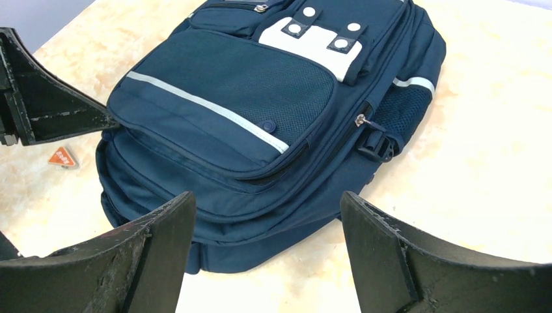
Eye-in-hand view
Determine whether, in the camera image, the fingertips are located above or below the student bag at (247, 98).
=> Below.
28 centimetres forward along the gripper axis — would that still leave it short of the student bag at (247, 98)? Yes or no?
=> No.
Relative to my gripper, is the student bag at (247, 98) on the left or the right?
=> Left.
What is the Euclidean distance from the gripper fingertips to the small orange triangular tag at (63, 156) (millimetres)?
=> 434 millimetres.
